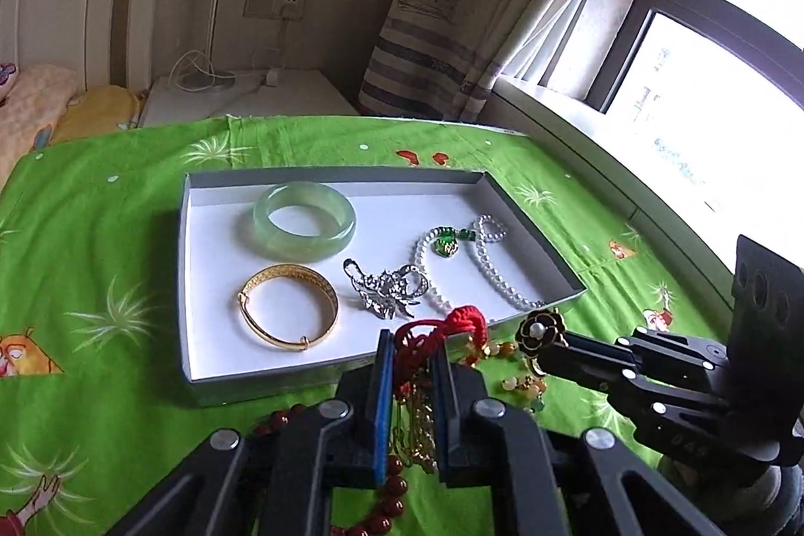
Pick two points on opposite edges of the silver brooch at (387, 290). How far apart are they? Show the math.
Actual size ≈ 4.7 cm
Edge pixels: (353, 288), (423, 294)
Size in the image = sqrt((423 - 353)^2 + (294 - 288)^2) = 70 px
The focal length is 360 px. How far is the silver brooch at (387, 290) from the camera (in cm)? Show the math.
Depth = focal length * actual size / size in the image = 360 * 4.7 / 70 = 24.2 cm
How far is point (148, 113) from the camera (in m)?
0.568
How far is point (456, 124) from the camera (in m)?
0.532
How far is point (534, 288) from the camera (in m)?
0.299
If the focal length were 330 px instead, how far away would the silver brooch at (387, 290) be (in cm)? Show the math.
Depth = focal length * actual size / size in the image = 330 * 4.7 / 70 = 22.2 cm
